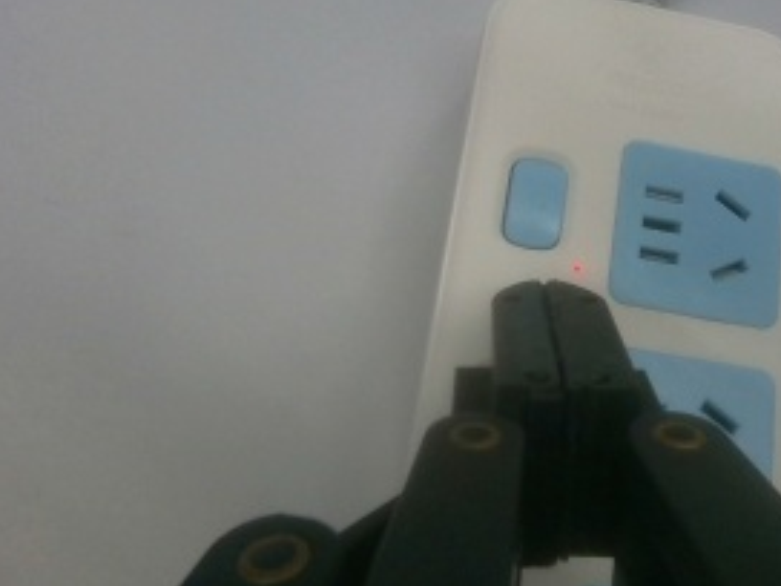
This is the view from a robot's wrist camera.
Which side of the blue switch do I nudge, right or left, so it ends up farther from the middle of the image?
left
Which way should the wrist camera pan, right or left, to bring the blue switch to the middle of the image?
right
